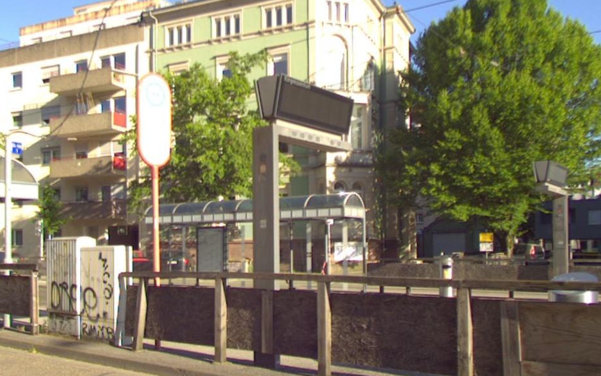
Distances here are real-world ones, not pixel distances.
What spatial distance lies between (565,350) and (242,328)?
327 cm

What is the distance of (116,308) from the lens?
837 centimetres

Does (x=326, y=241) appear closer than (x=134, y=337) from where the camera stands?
No

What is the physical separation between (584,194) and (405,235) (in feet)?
35.9

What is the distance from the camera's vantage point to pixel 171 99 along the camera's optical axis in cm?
860

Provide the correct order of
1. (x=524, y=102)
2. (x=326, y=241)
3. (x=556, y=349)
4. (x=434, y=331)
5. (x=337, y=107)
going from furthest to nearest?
(x=524, y=102) > (x=326, y=241) > (x=337, y=107) > (x=434, y=331) > (x=556, y=349)

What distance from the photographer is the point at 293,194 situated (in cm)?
3639

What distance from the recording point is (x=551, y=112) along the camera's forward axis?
31892 millimetres

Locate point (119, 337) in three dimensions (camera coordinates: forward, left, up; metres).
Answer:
(8.42, 2.46, -1.98)

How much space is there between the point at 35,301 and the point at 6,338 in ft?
2.19

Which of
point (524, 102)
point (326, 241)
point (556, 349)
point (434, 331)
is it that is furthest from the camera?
point (524, 102)

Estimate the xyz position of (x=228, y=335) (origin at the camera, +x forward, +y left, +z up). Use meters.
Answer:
(7.23, 0.83, -1.64)

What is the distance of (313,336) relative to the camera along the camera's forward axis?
654 centimetres

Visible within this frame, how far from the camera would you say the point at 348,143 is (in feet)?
27.6

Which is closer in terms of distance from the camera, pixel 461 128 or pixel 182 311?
pixel 182 311

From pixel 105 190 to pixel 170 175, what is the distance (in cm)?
1072

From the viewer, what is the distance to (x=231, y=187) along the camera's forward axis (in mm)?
30365

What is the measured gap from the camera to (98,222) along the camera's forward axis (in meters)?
41.0

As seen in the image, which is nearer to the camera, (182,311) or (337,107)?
(182,311)

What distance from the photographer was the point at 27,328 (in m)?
10.2

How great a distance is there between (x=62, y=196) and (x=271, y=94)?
1515 inches

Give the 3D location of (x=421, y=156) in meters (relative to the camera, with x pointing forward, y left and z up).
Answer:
(31.13, -5.57, 1.40)

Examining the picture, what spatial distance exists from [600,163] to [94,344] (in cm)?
3122
